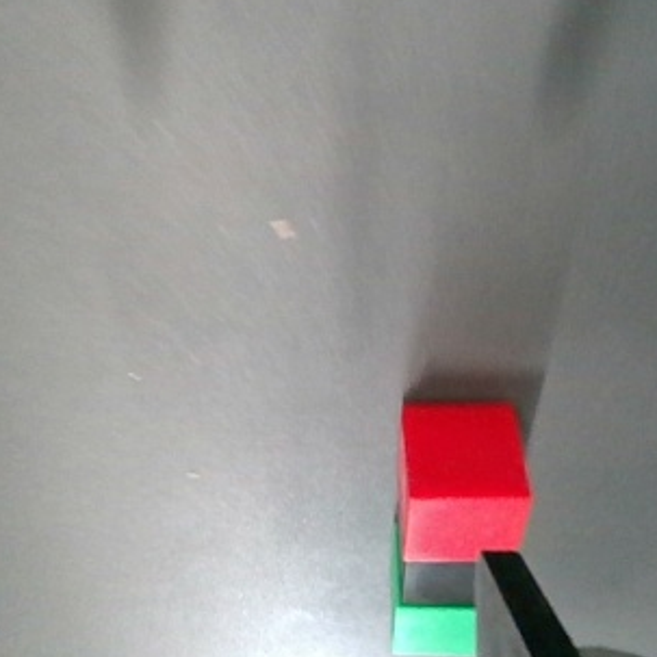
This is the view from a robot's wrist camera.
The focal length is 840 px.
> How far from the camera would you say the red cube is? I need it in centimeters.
24 centimetres.
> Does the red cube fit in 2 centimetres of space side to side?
No.
